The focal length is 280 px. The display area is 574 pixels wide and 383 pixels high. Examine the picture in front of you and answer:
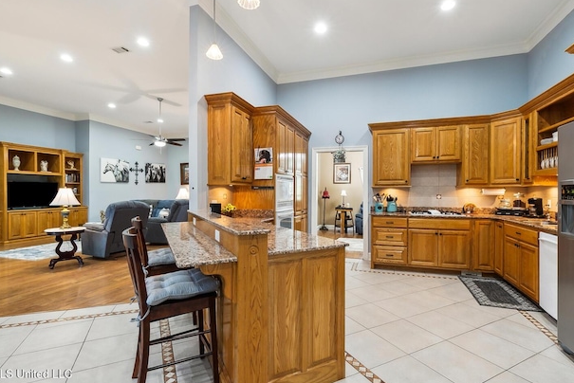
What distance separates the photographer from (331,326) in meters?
1.87

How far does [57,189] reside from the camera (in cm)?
769

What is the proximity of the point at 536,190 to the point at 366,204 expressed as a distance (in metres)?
2.49

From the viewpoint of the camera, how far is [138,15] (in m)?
3.87

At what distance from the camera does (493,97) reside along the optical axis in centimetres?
473

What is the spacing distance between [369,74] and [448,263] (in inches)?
143

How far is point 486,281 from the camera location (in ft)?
13.0

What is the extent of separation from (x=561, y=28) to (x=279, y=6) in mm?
3802

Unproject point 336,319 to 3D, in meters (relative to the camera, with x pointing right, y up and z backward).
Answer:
(0.33, -0.85, -1.88)

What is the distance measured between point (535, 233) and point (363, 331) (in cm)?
221

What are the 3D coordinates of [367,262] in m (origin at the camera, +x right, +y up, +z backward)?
(1.47, -1.29, -5.12)

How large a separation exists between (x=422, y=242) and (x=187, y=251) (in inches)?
151

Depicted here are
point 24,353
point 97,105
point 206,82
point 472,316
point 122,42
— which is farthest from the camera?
point 97,105

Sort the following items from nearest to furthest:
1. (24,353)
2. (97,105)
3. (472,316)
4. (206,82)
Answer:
(24,353) < (472,316) < (206,82) < (97,105)

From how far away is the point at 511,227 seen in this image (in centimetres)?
359

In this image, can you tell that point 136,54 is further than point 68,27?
Yes

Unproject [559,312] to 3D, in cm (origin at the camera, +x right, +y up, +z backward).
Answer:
(227, -101, -231)

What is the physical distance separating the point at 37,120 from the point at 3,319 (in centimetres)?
671

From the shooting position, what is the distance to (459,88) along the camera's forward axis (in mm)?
4888

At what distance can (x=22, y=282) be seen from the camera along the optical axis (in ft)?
12.9

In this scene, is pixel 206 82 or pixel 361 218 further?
pixel 361 218

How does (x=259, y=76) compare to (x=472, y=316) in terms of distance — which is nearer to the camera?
(x=472, y=316)

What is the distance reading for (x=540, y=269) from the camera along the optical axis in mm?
2930
